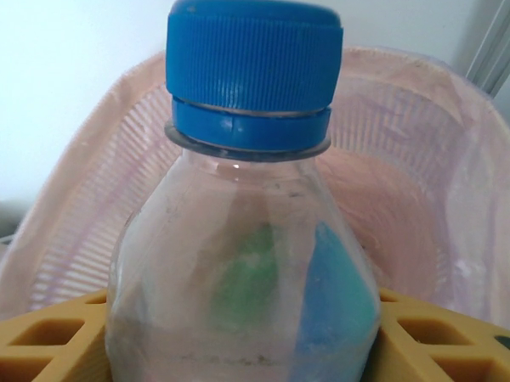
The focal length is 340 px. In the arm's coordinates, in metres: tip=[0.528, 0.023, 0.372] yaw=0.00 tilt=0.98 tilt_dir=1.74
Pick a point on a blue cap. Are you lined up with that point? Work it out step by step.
Blue cap: at (263, 57)
Where the gripper would land, going straight down: (240, 299)
Error right in the image ≈ 0.019 m
Error up in the image ≈ 0.028 m
Image right, in the arm's axes = (cos(yaw), sin(yaw)) = (cos(0.00), sin(0.00)) = (1.000, 0.000)
Image up, in the arm's axes = (-sin(yaw), cos(yaw)) = (0.000, 1.000)
Move = error right × image right + error up × image up = 0.019 × (1.000, 0.000) + 0.028 × (0.000, 1.000) = (0.019, 0.028) m
New position = tip + move = (0.528, 0.023) + (0.019, 0.028) = (0.547, 0.051) m
Length of the move = √(0.019² + 0.028²) = 0.034 m
Lined up (within 0.02 m)? 0.034 ≥ 0.02, so no
